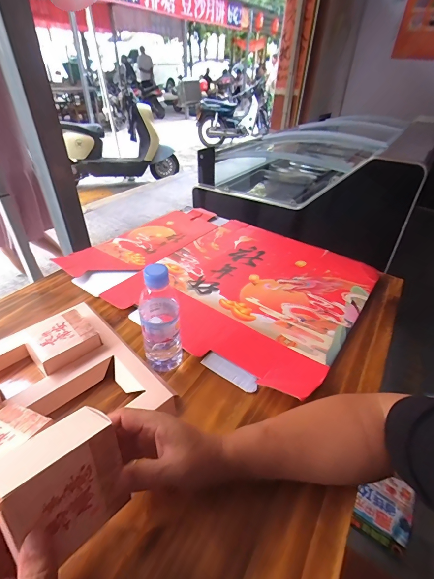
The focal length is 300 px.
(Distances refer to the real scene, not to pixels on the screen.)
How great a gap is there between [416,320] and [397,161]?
3.453 ft

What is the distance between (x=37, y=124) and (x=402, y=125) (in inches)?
99.22

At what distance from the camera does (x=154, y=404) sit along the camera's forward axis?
411 mm

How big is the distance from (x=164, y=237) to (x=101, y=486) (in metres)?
0.677

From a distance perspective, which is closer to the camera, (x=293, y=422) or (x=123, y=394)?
(x=293, y=422)

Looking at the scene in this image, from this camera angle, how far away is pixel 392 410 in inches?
13.57

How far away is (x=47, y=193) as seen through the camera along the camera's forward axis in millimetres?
1006

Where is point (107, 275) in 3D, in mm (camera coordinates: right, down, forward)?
(-248, -31, 670)

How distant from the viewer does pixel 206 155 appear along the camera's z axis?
5.240 ft

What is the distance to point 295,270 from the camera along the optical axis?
73.1 cm

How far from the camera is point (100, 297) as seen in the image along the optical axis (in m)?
0.610

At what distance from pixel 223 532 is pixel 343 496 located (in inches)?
5.64

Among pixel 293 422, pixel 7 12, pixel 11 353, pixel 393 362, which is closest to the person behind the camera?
pixel 293 422

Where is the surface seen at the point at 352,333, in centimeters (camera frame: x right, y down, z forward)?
(25.8, 8.4, 56.2)

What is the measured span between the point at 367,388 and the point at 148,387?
1.126ft

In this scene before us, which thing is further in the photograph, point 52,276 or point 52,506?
point 52,276

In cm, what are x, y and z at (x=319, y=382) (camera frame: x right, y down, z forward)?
(15.6, 14.1, 45.0)

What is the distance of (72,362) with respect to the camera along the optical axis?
0.452 m

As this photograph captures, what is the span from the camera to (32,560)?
0.202 m

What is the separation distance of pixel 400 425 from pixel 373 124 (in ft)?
8.176

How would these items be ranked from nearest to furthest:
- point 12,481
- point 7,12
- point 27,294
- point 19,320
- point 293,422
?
point 12,481, point 293,422, point 19,320, point 27,294, point 7,12

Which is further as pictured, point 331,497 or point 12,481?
point 331,497

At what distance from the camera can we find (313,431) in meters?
0.332
